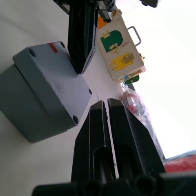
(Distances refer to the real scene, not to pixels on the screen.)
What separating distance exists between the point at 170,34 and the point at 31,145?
0.867 meters

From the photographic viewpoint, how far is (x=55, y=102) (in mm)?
112

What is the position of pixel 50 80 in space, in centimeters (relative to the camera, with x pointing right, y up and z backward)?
(-3.3, 1.2, -11.0)

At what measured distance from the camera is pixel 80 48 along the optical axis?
161 mm

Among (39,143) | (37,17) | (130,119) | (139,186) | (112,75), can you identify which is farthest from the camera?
(112,75)

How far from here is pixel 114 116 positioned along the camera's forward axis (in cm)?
7.7

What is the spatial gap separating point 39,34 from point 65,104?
0.484 ft

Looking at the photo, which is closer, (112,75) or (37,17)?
(37,17)

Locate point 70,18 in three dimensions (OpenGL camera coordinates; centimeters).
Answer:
(-2.8, 8.0, -15.7)

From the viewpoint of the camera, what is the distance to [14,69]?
0.343 feet

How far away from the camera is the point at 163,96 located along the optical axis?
0.800 meters

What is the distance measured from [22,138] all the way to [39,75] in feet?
0.185

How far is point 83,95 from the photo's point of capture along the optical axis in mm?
161

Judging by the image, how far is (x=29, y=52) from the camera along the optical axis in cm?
10.5

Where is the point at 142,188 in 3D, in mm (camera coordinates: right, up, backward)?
(14, -28, -50)

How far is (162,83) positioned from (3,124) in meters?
0.801

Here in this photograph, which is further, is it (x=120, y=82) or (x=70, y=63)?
(x=120, y=82)

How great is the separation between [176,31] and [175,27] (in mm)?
21

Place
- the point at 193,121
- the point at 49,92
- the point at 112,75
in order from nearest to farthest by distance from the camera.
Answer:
1. the point at 49,92
2. the point at 112,75
3. the point at 193,121

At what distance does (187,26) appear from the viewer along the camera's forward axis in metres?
0.784

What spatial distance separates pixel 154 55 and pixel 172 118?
326mm

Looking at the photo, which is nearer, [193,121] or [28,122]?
[28,122]

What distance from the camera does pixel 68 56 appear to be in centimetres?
17.3
